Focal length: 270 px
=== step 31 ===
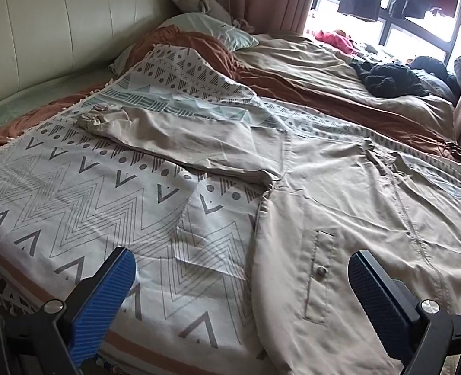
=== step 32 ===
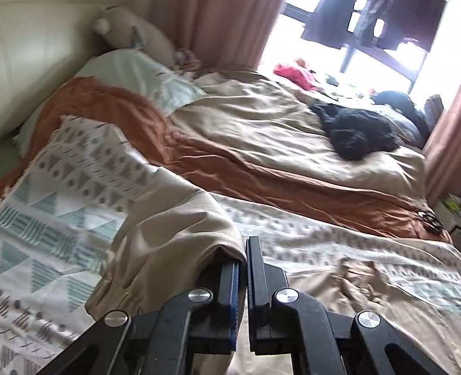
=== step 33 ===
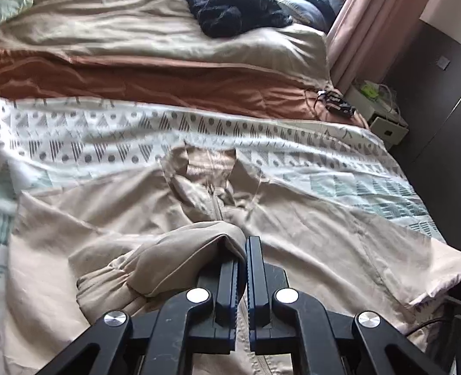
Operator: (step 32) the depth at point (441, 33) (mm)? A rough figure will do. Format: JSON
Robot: {"answer_mm": 1607}
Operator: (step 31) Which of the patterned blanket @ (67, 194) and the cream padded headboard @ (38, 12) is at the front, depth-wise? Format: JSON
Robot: {"answer": "patterned blanket"}
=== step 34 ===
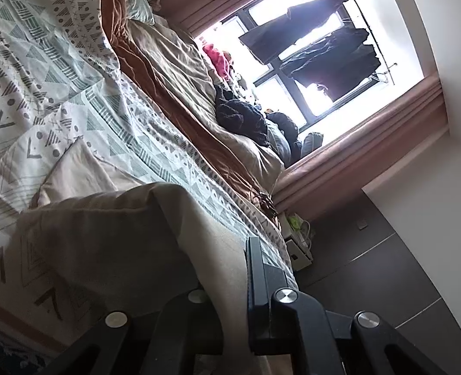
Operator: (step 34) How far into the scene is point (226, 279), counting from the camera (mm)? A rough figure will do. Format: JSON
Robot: {"answer_mm": 92}
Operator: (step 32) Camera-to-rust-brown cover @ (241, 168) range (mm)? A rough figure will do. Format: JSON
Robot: {"answer_mm": 794}
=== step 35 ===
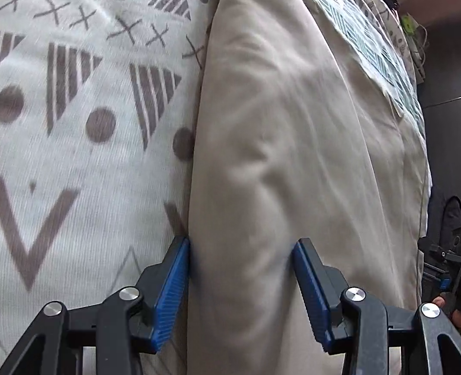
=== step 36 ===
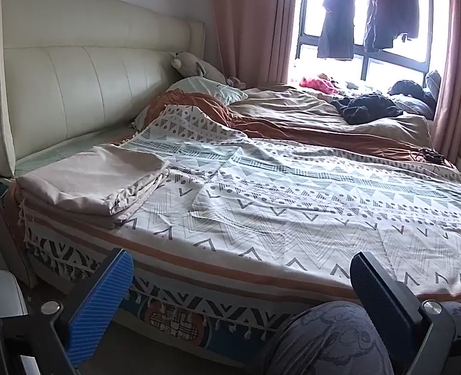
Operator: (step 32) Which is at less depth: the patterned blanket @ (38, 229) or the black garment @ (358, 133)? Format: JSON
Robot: {"answer": "patterned blanket"}
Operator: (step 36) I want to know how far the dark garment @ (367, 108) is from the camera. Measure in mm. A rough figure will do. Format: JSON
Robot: {"answer_mm": 1497}
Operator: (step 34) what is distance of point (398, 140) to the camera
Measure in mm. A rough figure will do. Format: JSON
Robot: {"answer_mm": 1983}
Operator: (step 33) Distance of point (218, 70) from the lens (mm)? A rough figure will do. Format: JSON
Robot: {"answer_mm": 708}
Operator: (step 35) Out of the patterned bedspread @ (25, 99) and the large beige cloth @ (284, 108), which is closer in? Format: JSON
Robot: {"answer": "patterned bedspread"}
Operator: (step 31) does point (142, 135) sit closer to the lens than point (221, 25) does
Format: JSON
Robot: {"answer": true}
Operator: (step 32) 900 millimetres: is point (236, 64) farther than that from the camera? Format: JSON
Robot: {"answer": true}
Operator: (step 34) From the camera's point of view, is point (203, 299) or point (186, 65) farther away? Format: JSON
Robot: {"answer": "point (186, 65)"}
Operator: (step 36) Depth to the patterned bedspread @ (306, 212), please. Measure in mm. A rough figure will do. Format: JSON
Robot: {"answer_mm": 635}
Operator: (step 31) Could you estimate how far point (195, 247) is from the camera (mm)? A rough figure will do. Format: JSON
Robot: {"answer_mm": 330}
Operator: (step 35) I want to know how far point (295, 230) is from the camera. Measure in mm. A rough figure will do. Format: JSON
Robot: {"answer_mm": 121}
